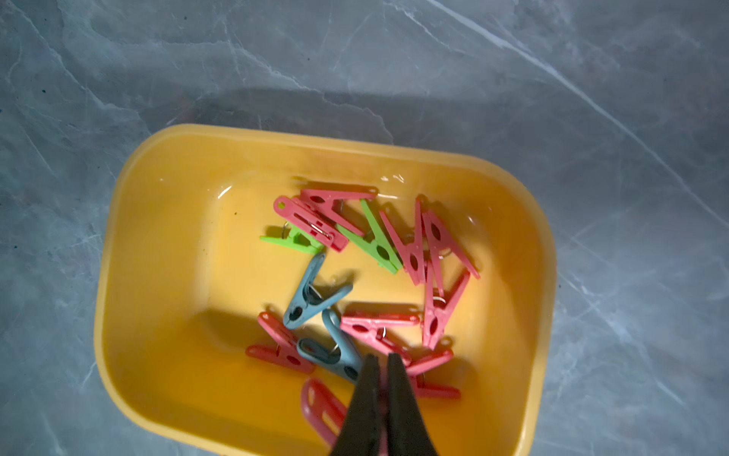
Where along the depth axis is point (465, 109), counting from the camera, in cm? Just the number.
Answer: 18.8
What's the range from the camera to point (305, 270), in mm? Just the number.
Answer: 189
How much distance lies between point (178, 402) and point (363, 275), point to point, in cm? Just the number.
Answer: 13.6
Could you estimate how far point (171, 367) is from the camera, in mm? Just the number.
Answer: 169
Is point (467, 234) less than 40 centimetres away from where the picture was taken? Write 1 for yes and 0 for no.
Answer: 1
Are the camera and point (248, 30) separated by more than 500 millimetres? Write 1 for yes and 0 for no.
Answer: 0
